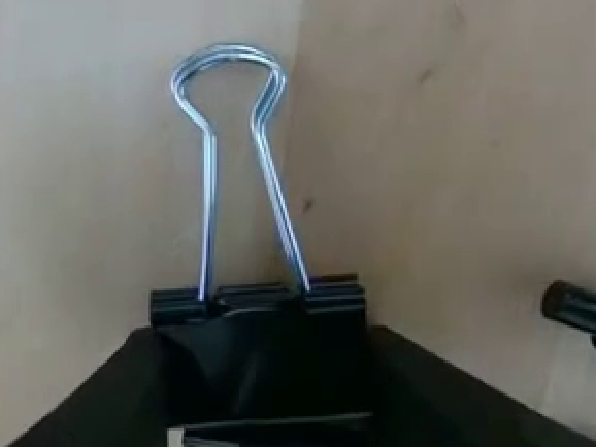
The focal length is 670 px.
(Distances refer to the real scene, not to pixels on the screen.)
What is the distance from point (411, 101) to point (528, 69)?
0.016 metres

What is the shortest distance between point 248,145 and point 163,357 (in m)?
0.033

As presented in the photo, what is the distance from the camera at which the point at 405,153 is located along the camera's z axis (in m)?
0.100

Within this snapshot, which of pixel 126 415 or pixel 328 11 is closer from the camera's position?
pixel 126 415

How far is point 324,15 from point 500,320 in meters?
0.053

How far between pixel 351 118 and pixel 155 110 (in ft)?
0.094

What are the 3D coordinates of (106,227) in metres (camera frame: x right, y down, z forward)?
(-0.030, 0.001, 0.102)

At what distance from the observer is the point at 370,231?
0.103m

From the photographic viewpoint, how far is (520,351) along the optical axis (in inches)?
4.29

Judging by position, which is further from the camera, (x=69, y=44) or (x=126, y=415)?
(x=69, y=44)

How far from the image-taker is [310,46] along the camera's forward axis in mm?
95

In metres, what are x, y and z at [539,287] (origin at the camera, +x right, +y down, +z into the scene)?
(0.035, 0.010, 0.106)

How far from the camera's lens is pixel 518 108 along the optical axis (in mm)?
98

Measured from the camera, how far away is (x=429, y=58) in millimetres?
96

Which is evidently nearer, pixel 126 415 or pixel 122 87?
pixel 126 415

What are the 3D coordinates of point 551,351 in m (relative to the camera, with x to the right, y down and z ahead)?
(0.038, 0.020, 0.109)

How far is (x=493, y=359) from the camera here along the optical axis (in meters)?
0.109

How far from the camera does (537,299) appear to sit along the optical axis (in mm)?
107

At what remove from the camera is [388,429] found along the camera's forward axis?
0.092 metres
